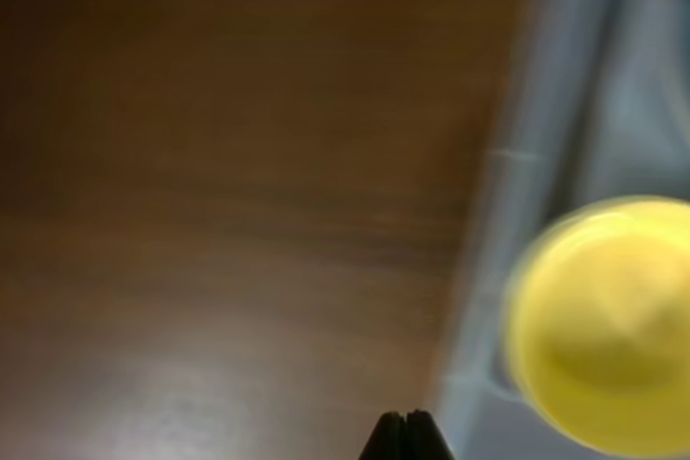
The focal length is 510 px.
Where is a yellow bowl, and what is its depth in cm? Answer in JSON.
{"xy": [653, 333], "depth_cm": 27.7}
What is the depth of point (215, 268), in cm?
34.6
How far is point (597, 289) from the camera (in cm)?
28.1
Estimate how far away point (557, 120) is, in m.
0.29
